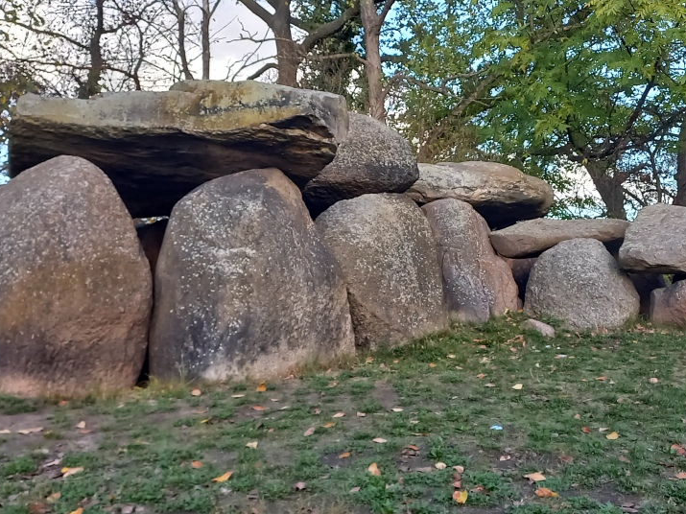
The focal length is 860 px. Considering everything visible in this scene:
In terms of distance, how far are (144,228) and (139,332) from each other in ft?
6.30

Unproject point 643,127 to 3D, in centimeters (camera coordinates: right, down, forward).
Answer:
(499, -216, 1391)

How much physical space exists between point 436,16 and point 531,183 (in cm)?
731

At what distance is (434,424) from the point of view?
569 centimetres

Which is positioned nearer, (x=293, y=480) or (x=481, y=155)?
(x=293, y=480)

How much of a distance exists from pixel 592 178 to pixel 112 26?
9696 millimetres

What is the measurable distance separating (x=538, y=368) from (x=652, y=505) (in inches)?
139

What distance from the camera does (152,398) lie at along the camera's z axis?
6.69 m

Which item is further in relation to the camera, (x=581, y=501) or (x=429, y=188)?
(x=429, y=188)

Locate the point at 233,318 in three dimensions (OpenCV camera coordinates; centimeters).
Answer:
(-91, 52, 728)

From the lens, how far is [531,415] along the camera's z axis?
19.4 feet

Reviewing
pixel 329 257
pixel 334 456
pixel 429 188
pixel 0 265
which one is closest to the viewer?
pixel 334 456

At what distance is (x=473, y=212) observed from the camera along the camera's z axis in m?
10.7

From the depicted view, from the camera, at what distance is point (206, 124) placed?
7.68 m

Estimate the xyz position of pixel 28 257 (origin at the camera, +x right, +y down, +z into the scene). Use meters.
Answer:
(-2.51, 0.00, 7.04)

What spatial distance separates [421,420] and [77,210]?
352 centimetres

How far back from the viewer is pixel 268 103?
303 inches

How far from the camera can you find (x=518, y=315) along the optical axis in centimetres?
996

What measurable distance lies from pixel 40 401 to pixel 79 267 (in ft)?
3.71

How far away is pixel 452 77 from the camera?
15.2 m

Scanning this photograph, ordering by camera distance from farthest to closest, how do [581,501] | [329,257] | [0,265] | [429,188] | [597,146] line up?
[597,146] → [429,188] → [329,257] → [0,265] → [581,501]

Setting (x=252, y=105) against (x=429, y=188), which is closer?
(x=252, y=105)

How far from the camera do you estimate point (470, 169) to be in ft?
36.1
